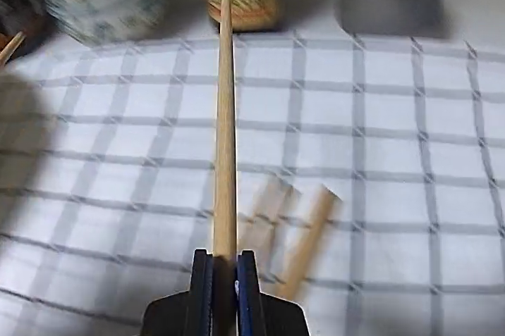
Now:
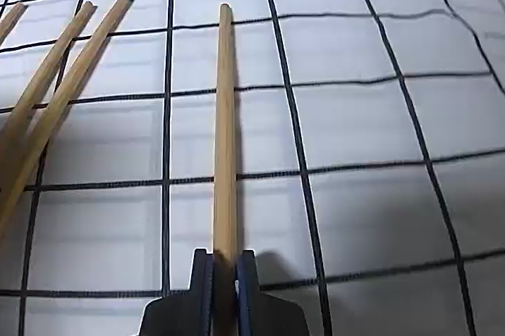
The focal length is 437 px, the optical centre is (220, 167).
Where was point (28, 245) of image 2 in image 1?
out of view
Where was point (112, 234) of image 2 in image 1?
out of view
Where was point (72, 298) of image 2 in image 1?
out of view
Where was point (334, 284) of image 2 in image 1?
out of view
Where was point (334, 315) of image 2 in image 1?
out of view
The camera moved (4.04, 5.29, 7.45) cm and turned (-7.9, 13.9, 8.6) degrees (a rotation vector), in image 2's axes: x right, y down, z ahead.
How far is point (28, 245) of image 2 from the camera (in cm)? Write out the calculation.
In image 1: out of view, so can't triangulate
Depth ≈ 13.6 cm
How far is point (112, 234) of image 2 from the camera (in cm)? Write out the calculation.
In image 1: out of view, so can't triangulate
Depth ≈ 13.8 cm
